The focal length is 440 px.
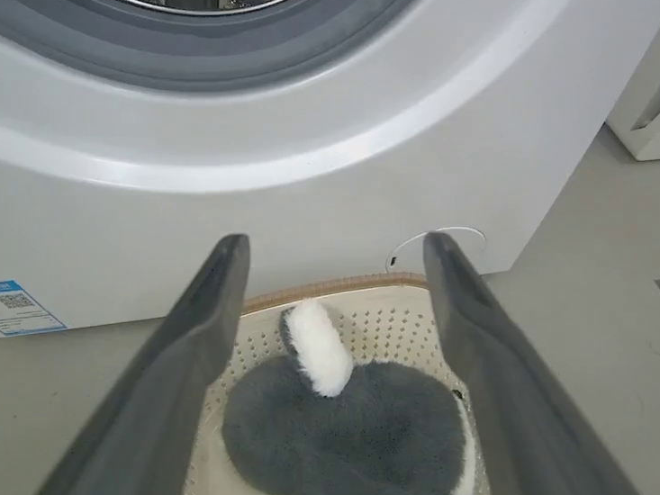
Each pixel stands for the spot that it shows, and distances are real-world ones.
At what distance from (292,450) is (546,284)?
0.39 meters

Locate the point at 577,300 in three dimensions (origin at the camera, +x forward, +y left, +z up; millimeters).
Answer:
(557, -317, -68)

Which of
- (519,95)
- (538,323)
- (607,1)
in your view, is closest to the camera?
(607,1)

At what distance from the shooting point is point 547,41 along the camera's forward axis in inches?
11.01

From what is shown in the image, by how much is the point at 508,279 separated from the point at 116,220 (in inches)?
18.19

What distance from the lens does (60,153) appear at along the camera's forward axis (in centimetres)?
32.0

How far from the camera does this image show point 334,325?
16.71 inches

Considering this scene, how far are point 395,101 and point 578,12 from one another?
13.3cm

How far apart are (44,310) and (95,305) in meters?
0.05

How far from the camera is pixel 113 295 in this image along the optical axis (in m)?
0.46

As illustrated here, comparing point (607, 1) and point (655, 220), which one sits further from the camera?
point (655, 220)

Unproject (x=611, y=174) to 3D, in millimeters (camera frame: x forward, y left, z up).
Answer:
(685, -455, 118)

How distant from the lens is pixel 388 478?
0.34m

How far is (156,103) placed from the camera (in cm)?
30.6

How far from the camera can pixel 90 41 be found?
0.27 m

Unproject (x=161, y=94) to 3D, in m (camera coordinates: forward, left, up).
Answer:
(0.301, 0.117, 0.106)

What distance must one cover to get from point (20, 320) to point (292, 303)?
30.7 centimetres

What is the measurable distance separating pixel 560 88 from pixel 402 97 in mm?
118

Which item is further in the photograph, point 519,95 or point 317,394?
point 317,394

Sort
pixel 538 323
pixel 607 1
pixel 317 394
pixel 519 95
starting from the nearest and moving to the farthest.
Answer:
pixel 607 1, pixel 519 95, pixel 317 394, pixel 538 323

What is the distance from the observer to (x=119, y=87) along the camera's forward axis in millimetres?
293

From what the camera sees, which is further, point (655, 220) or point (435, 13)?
point (655, 220)

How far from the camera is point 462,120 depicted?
0.33 metres
